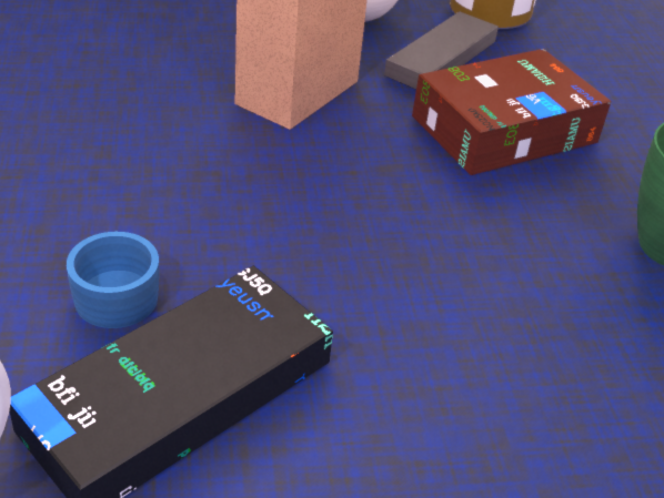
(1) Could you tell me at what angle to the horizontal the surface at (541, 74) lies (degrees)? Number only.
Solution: 0
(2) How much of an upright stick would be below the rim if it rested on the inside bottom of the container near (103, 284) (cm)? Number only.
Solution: 2
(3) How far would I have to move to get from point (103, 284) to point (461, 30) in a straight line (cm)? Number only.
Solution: 29
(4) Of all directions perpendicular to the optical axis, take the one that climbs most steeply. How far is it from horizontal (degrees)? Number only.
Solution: 49
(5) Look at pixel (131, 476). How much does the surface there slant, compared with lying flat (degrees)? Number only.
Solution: 90
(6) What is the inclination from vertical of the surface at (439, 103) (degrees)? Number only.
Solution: 1
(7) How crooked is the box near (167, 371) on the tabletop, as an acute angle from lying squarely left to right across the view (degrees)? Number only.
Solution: 44
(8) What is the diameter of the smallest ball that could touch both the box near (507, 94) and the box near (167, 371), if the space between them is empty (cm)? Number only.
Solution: 14
